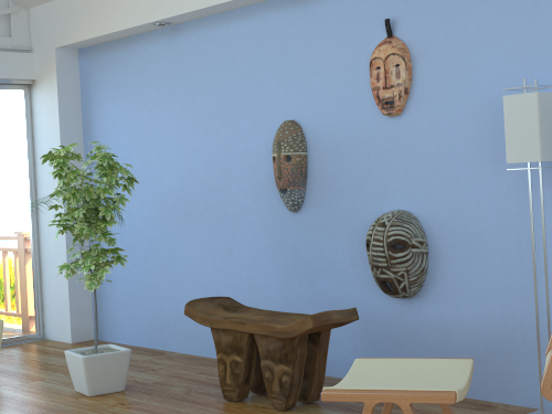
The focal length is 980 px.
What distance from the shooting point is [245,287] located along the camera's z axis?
240 inches

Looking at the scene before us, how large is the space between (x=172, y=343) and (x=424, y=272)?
7.47 ft

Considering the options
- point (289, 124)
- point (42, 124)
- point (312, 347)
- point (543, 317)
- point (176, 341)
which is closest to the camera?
point (543, 317)

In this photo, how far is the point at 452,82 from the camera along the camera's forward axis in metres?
4.86

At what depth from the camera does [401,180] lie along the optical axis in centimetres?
514

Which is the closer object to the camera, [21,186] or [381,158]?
[381,158]

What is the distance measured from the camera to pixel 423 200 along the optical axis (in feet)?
16.5

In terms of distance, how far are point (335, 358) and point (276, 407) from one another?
2.65ft

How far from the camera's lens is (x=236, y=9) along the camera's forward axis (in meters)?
6.00

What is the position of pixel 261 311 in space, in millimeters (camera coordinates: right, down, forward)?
(-80, 557, 5224)

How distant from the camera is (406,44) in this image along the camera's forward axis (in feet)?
16.6

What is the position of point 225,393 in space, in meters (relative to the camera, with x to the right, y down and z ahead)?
(-0.26, 0.97, 5.09)

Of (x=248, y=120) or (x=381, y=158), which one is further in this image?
(x=248, y=120)

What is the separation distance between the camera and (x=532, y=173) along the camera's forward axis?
15.0ft

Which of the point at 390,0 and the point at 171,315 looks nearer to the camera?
the point at 390,0

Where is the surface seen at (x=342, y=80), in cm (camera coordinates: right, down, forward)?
(37, -70, 539)

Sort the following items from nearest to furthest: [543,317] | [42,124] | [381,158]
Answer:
[543,317] < [381,158] < [42,124]

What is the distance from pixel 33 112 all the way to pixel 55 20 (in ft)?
2.48

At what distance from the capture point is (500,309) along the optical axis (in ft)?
15.5

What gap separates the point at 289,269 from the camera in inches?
228

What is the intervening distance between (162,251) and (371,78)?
2.21 metres

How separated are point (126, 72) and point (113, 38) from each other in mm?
262

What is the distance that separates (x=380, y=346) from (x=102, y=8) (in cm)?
310
